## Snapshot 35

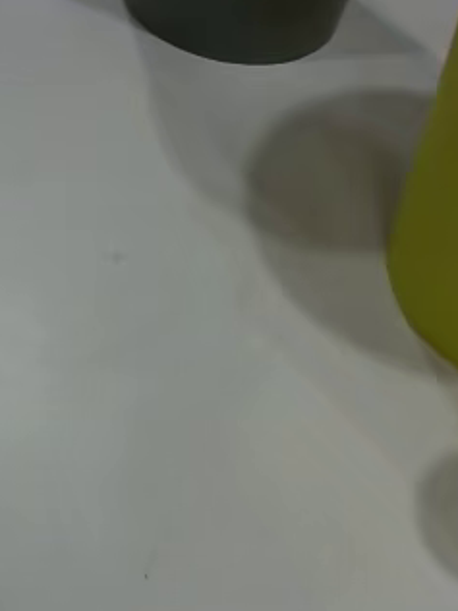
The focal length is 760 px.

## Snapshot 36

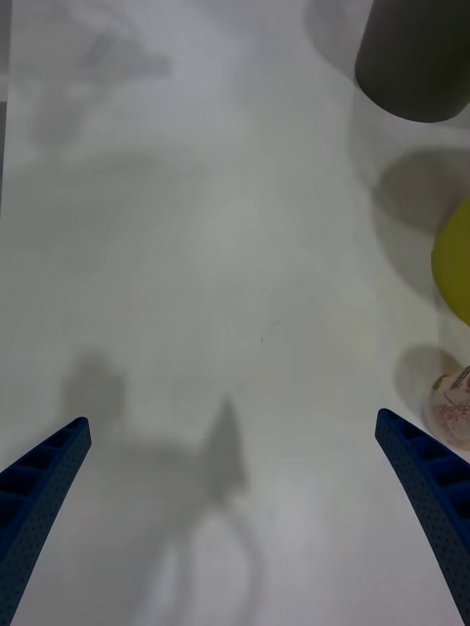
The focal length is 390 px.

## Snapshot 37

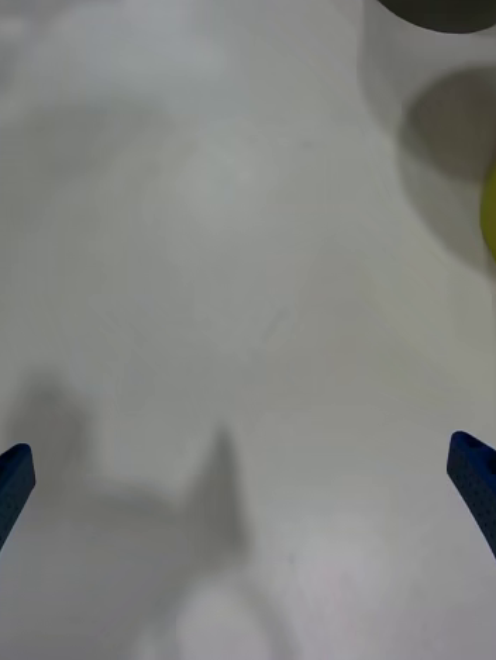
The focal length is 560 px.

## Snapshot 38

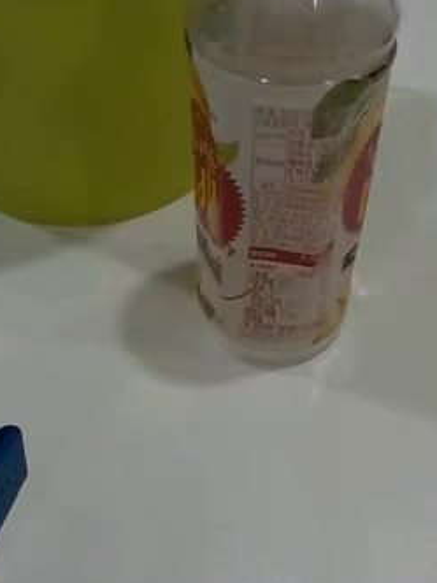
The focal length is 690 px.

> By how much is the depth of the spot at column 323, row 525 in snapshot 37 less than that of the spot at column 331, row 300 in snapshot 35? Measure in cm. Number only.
6.1
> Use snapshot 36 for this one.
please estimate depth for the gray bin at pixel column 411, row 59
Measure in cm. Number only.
41.4
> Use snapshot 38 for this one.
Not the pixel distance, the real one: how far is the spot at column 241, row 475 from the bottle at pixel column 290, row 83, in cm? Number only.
14.9
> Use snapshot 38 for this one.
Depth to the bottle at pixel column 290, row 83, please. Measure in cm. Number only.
19.7
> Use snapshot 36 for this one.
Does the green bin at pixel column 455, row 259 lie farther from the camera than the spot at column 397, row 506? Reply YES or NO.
YES.
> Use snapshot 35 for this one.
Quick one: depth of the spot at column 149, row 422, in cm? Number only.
34.8
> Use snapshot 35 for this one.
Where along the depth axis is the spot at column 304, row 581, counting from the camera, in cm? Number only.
31.2
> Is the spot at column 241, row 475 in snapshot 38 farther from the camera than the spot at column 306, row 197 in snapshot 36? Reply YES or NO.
NO.
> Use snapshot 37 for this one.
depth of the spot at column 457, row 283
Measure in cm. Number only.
42.6
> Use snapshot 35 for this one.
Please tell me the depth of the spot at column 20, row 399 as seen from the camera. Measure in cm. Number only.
34.3
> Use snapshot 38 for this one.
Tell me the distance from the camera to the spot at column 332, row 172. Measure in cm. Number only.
22.3
